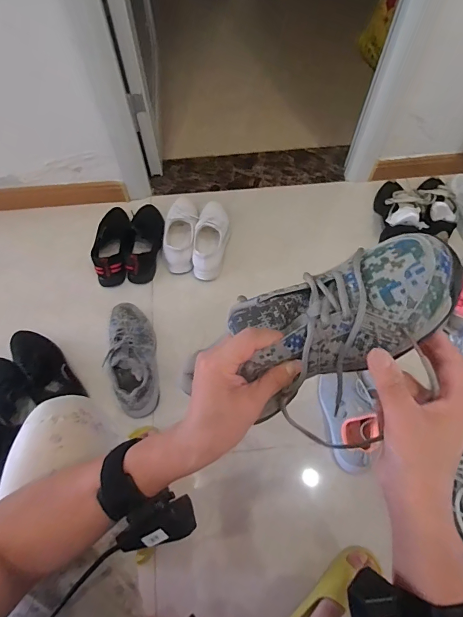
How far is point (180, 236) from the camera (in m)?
1.022
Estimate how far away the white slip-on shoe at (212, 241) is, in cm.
105.1
